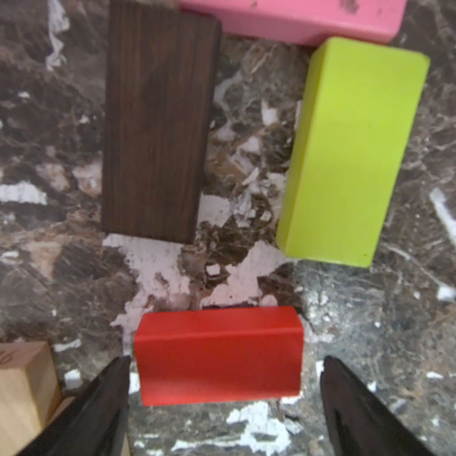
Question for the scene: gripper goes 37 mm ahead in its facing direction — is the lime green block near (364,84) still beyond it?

no

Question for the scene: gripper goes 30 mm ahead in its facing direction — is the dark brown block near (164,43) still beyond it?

no

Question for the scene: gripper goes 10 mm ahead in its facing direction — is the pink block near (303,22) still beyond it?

yes

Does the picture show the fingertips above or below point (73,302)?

below

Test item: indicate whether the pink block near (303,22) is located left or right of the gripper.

right

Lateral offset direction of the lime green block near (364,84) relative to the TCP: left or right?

right

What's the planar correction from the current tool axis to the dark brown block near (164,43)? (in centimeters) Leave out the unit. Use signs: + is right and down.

-1.6, -9.8

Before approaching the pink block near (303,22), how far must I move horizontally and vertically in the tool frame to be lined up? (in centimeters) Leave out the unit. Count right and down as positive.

2.1, -10.3

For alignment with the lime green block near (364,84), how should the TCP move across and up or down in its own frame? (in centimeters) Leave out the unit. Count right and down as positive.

3.9, -8.9

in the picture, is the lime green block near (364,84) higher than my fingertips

yes

